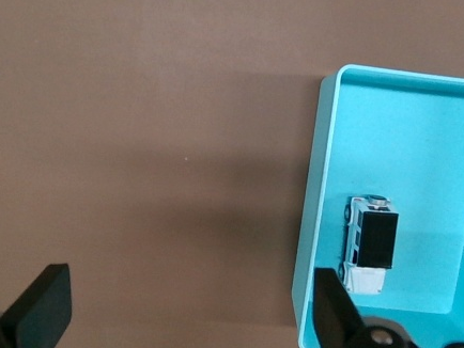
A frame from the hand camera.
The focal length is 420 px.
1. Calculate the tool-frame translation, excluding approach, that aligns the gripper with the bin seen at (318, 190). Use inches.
In gripper coordinates, pointing the fingers straight at the bin seen at (318, 190) calls for a shift of 4.7 inches to the right and 1.7 inches down.
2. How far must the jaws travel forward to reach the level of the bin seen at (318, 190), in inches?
11.3 inches along the approach axis.
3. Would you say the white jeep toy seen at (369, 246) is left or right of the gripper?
Pretty sure it's right.
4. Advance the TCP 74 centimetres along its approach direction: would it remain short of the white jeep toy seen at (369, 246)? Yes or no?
No.
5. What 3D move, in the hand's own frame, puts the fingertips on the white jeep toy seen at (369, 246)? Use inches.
You'd move 7.5 inches to the right, 4.7 inches down and 12.5 inches forward.
